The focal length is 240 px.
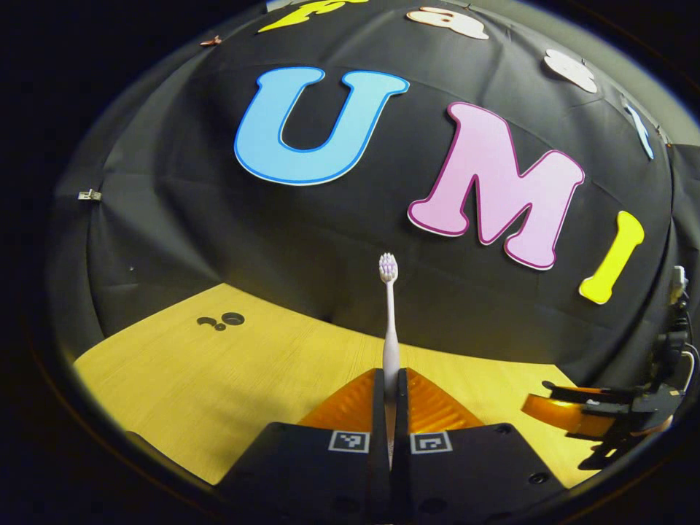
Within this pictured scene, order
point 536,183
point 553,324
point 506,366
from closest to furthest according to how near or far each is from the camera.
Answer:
point 536,183 < point 553,324 < point 506,366

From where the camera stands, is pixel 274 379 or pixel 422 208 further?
pixel 422 208

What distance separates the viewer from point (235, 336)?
1.353 feet

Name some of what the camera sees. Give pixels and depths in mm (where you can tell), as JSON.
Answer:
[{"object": "desktop", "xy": [219, 379], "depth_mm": 287}, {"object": "toothbrush", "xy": [389, 321]}]

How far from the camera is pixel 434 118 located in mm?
327

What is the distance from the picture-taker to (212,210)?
471mm

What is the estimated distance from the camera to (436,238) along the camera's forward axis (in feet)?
1.369

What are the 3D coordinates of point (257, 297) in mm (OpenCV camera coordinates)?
(-254, 105, 597)

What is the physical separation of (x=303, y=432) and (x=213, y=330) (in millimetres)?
437

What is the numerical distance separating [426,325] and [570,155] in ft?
1.880

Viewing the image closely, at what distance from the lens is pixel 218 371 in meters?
0.302

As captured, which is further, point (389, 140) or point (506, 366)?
point (506, 366)

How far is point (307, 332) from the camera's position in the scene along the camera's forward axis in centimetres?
51.0

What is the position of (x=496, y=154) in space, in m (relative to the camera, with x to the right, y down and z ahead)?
(0.259, -0.234, 0.326)

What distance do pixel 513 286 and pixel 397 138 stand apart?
424 millimetres

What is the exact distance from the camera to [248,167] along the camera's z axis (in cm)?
40.5

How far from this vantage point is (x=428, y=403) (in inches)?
3.50

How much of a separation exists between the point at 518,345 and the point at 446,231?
1.440 feet
